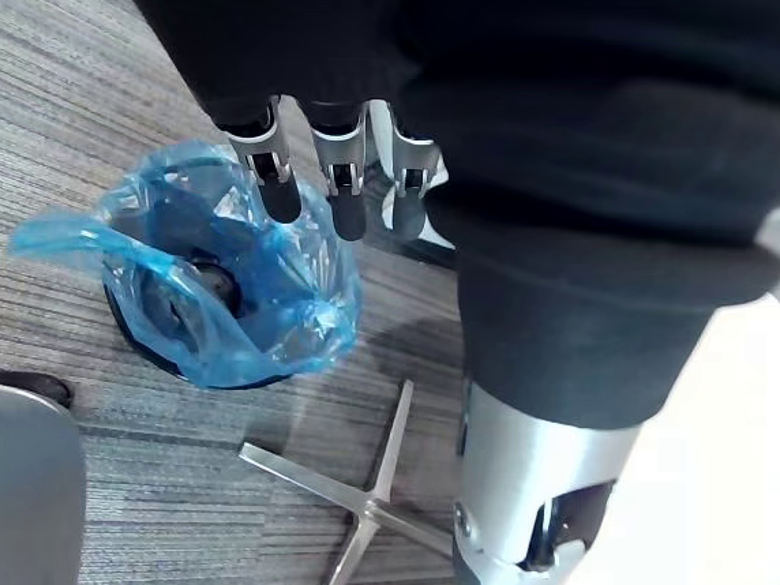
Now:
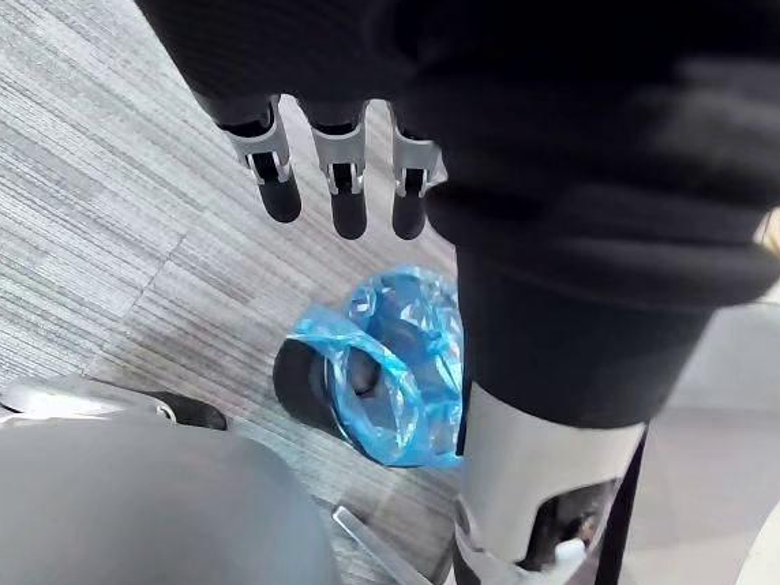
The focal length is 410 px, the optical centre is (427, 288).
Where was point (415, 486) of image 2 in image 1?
[328, 403]
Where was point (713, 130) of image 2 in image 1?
on the gripper
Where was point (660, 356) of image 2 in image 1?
on the gripper
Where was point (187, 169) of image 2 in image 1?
out of view
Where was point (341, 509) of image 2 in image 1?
[246, 446]
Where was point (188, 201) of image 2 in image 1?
out of view
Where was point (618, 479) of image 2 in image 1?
on the gripper
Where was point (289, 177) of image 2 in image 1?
on the gripper
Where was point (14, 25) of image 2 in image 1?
out of view
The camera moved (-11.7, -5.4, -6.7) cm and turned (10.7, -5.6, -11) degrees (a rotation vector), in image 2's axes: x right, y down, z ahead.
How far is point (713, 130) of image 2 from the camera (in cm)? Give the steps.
In image 1: it moves with the camera, so can't triangulate
Depth ≈ 4.5 cm
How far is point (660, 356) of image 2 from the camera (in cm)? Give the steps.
In image 1: it moves with the camera, so can't triangulate
Depth ≈ 6.7 cm
